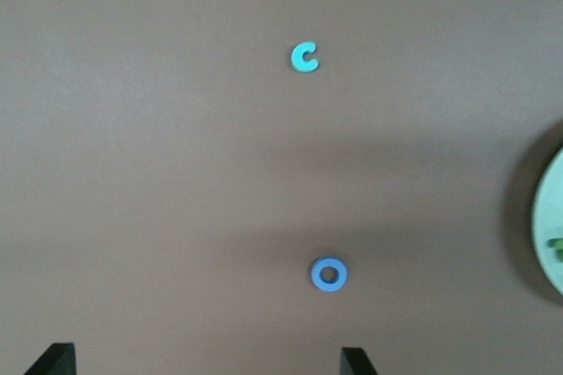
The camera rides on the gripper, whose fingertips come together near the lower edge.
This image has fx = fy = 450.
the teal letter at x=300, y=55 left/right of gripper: right
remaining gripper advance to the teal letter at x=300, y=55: 24 cm
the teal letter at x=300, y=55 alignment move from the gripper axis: right 7 cm; up 17 cm
